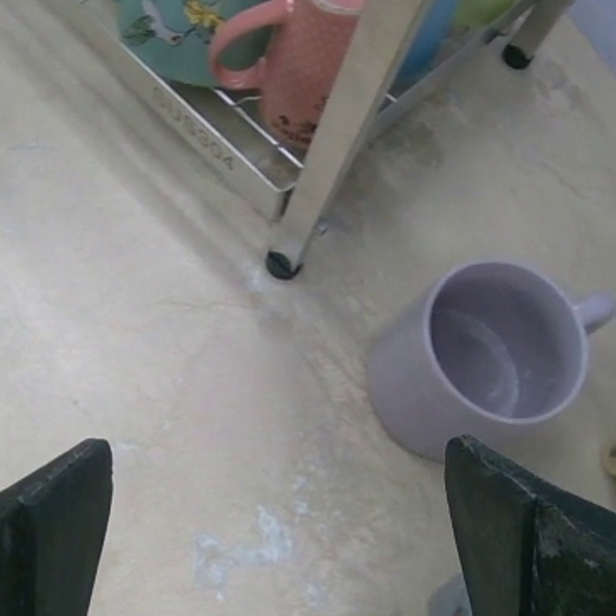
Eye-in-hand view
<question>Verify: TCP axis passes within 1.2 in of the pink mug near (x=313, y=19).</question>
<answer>Yes.</answer>
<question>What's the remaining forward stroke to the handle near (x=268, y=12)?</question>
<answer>10.5 in.</answer>
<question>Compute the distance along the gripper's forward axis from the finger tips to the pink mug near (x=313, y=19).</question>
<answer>9.9 in.</answer>
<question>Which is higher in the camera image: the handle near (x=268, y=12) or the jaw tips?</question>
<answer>The handle near (x=268, y=12).</answer>
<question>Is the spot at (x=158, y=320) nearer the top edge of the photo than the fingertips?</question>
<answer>Yes.</answer>
